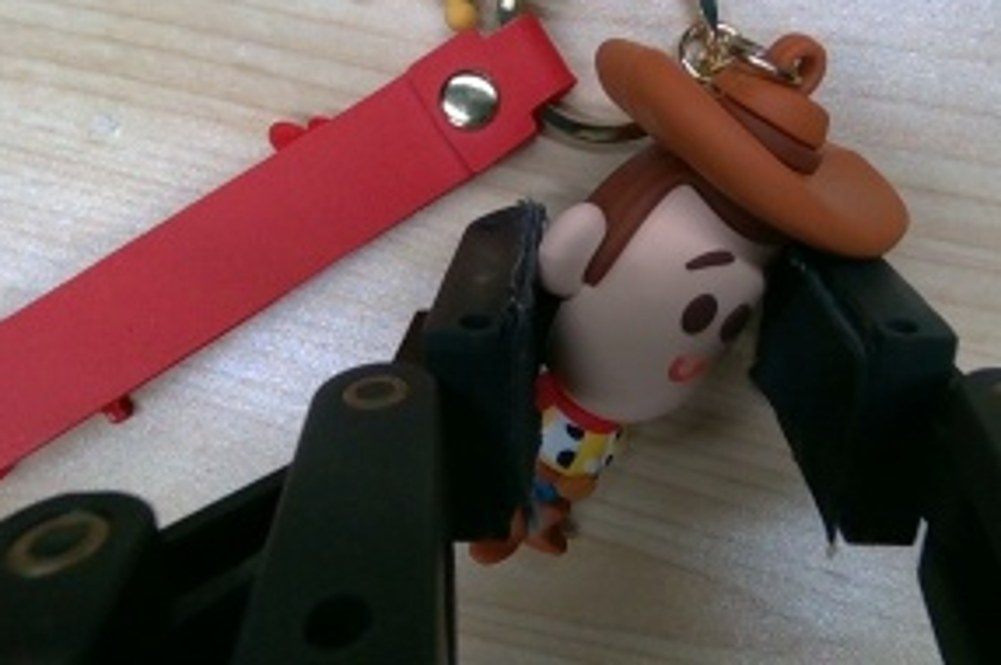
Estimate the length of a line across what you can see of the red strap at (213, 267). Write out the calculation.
Actual span ~ 1.6 cm
Opposite edges: (181, 215), (244, 316)
Span in pixels = sqrt((244 - 181)**2 + (316 - 215)**2) = 119 px
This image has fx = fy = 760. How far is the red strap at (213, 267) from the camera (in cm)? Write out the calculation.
Distance = focal length * actual span / span in pixels = 760 * 1.6 / 119 = 10.2 cm
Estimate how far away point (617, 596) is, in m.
0.114
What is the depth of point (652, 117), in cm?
7.7
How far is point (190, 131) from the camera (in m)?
0.107
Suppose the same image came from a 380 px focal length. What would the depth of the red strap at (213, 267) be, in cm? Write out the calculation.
Distance = focal length * actual span / span in pixels = 380 * 1.6 / 119 = 5.1 cm
